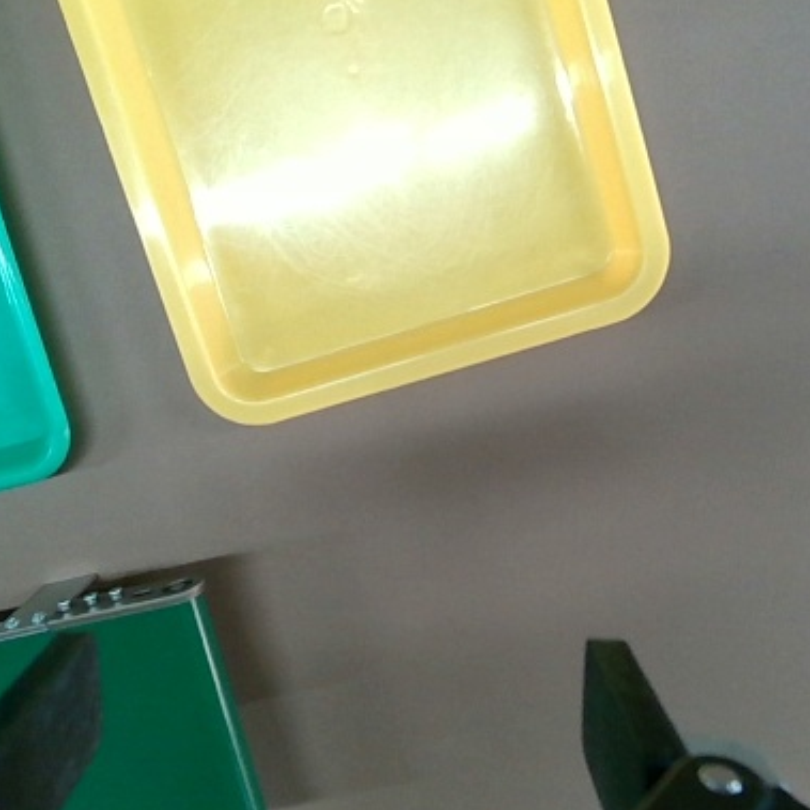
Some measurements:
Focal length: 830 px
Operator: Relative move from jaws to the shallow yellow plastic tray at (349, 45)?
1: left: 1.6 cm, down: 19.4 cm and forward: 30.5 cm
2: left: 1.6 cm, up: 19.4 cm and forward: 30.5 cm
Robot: 2
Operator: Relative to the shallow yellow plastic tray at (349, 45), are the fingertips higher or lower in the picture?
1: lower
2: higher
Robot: 1
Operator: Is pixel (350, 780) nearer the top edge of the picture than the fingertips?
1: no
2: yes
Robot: 1
